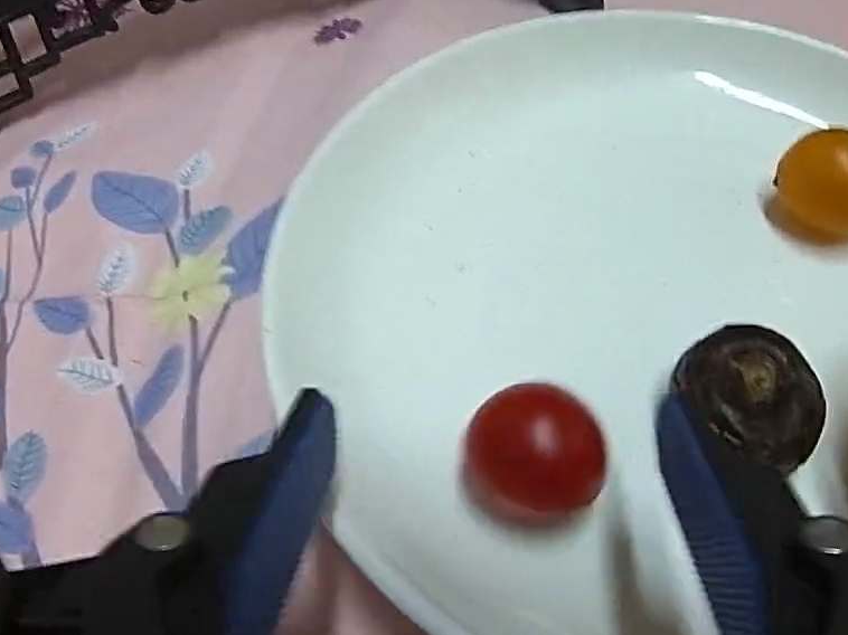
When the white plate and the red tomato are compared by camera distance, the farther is the white plate.
